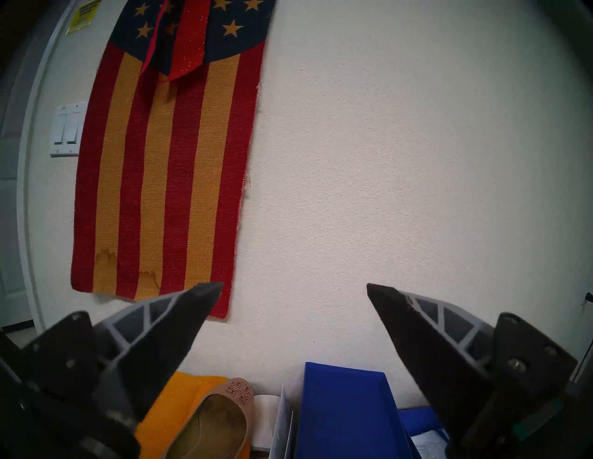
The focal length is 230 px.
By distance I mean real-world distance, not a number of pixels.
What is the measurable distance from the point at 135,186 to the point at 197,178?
0.126 meters

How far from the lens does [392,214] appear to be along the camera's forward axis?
40.9 centimetres

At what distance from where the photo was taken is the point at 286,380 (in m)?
0.466

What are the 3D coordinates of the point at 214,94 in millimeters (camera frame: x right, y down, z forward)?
(-140, -232, 365)

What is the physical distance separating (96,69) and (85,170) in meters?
0.220

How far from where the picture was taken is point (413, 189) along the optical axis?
1.320 feet

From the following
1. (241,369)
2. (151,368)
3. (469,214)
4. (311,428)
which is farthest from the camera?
(241,369)

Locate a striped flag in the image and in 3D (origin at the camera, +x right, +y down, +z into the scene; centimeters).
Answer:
(161, 180), at (-24.3, -8.7, 38.9)

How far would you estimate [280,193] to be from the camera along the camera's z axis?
40.2cm

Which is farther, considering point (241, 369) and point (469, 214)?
point (241, 369)

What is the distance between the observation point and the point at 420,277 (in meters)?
0.430

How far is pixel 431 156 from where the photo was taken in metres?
0.392

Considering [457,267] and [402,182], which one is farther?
[457,267]

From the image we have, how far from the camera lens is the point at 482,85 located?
14.48 inches

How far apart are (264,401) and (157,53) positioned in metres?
0.680

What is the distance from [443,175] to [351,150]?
0.602 ft

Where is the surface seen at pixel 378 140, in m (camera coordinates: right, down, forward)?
(0.149, -0.157, 0.388)

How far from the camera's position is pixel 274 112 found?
0.380 meters
